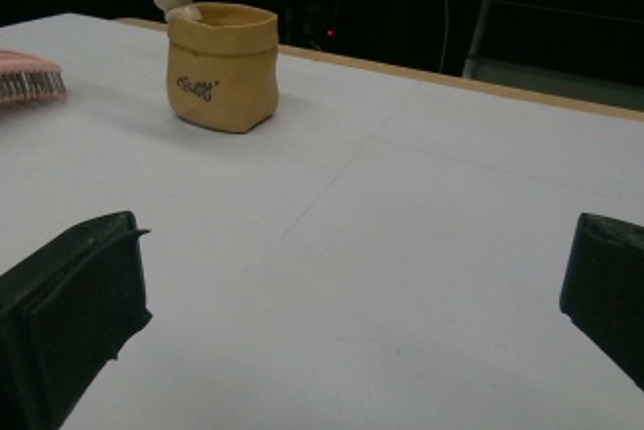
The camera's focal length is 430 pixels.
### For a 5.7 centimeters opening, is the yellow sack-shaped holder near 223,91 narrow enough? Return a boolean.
false

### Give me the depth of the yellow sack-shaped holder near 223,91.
11.8 inches

